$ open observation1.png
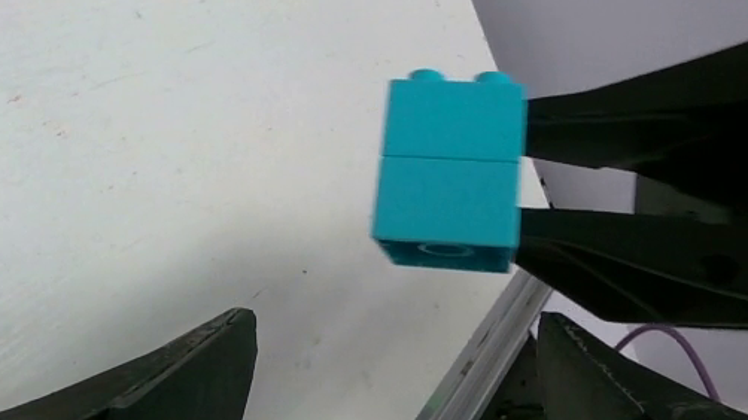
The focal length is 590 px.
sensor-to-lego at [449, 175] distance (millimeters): 133
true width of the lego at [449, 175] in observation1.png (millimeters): 32
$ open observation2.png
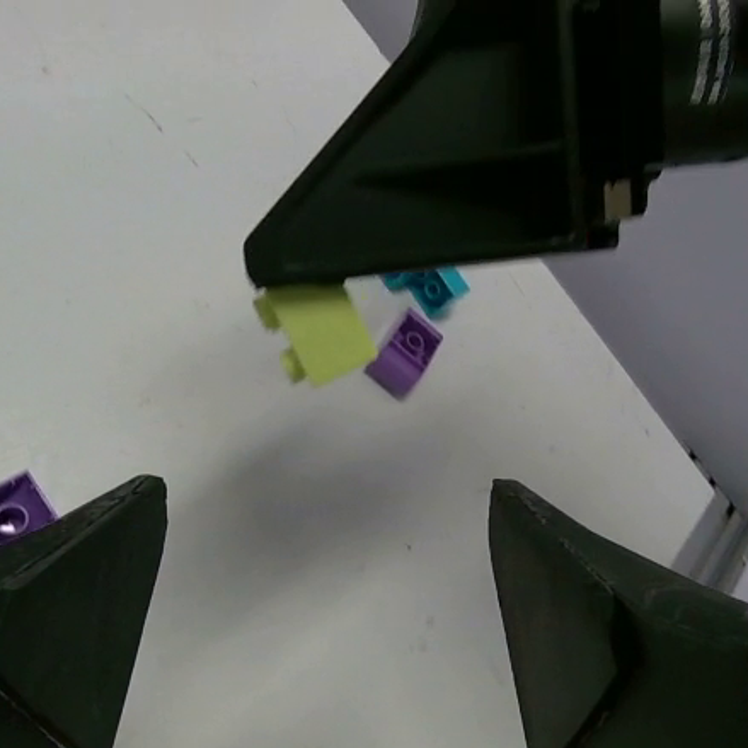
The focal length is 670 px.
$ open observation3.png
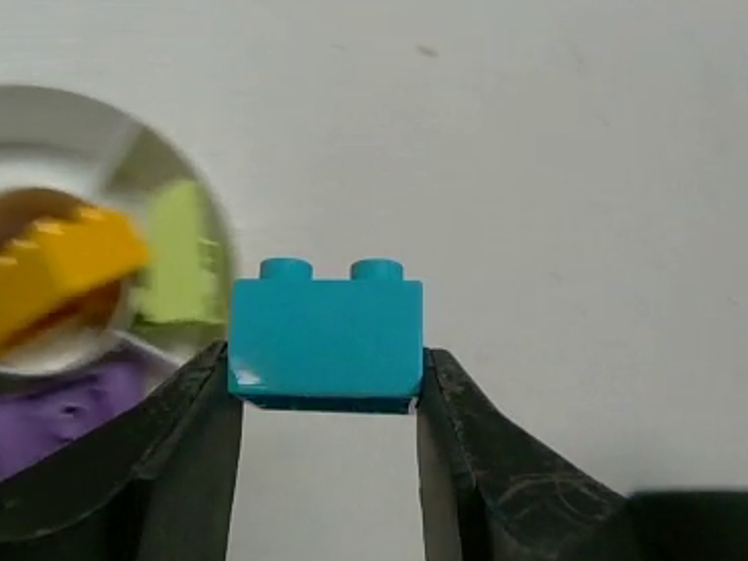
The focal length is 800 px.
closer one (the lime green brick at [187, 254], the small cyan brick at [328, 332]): small cyan brick
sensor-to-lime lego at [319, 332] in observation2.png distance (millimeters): 176
